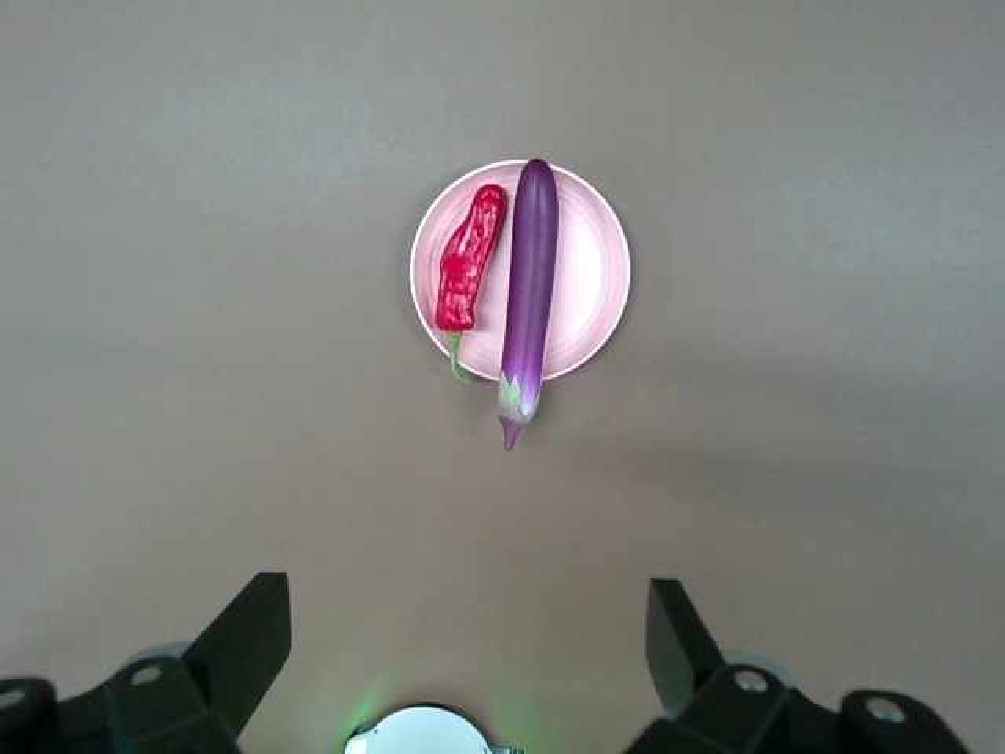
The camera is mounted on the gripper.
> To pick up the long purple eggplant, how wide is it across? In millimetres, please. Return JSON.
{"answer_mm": 37}
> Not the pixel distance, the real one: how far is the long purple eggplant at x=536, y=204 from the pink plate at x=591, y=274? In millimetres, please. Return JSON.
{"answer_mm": 87}
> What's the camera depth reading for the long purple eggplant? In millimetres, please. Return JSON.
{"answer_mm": 510}
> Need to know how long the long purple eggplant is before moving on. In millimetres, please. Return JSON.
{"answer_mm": 233}
